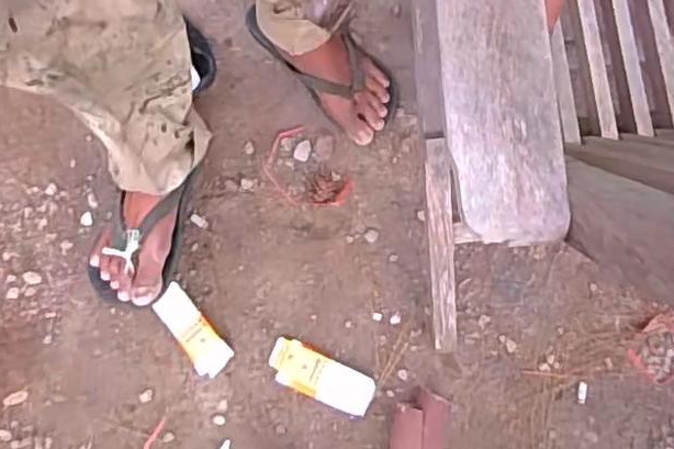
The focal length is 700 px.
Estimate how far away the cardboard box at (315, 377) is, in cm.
88.6
